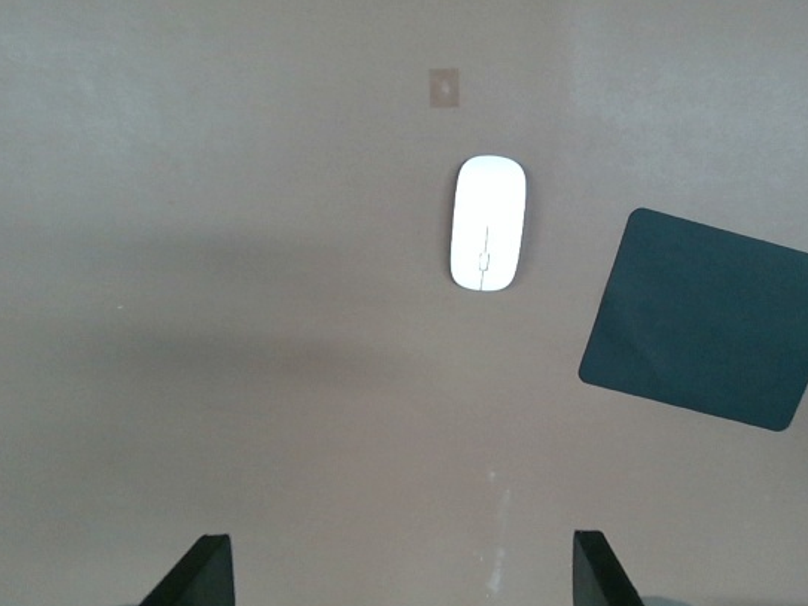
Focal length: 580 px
Q: Where is the mouse seen at (491, 180) left-right relative to the gripper fingers, and how far?
A: right 50 millimetres
Q: What's the camera depth reading for the mouse seen at (491, 180)?
A: 473 millimetres
Q: In the gripper frame, how far must I translate up or down so I'm aligned with the mouse seen at (491, 180)?
A: up 153 millimetres
